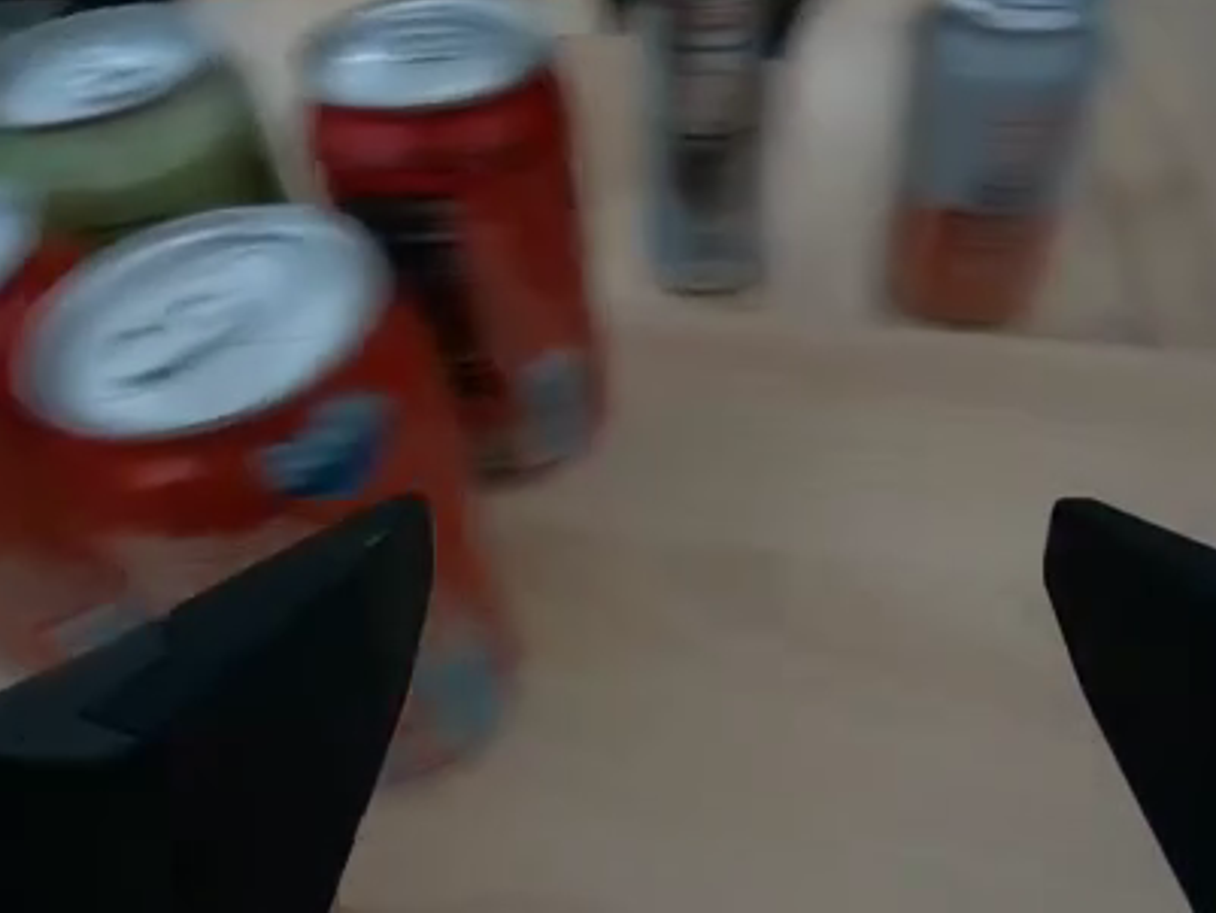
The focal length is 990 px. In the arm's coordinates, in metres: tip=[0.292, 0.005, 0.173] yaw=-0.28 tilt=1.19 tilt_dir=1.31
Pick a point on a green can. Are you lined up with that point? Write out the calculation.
Green can: at (113, 119)
Where the gripper would land if lowered straight down: below the picture
Error right in the picture ≈ -0.129 m
Error up in the picture ≈ 0.124 m
Picture right, in the arm's axes = (cos(yaw), sin(yaw)) = (cos(-0.28), sin(-0.28)) = (0.961, -0.276)
Picture up, in the arm's axes = (-sin(yaw), cos(yaw)) = (0.276, 0.961)
Move = error right × picture right + error up × picture up = -0.129 × (0.961, -0.276) + 0.124 × (0.276, 0.961) = (-0.090, 0.155) m
New position = tip + move = (0.292, 0.005) + (-0.090, 0.155) = (0.202, 0.160) m
Distance to move = √((-0.090)² + 0.155²) = 0.179 m
Lined up (within 0.02 m)? 0.179 ≥ 0.02, so no
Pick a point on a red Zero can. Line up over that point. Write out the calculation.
Red Zero can: at (429, 68)
Where the gripper would land if lowered straight down: below the picture
Error right in the picture ≈ -0.062 m
Error up in the picture ≈ 0.137 m
Picture right, in the arm's axes = (cos(yaw), sin(yaw)) = (cos(-0.28), sin(-0.28)) = (0.961, -0.276)
Picture up, in the arm's axes = (-sin(yaw), cos(yaw)) = (0.276, 0.961)
Move = error right × picture right + error up × picture up = -0.062 × (0.961, -0.276) + 0.137 × (0.276, 0.961) = (-0.022, 0.149) m
New position = tip + move = (0.292, 0.005) + (-0.022, 0.149) = (0.270, 0.154) m
Distance to move = √((-0.022)² + 0.149²) = 0.151 m
Lined up before the move (within 0.02 m)? 0.151 ≥ 0.02, so no
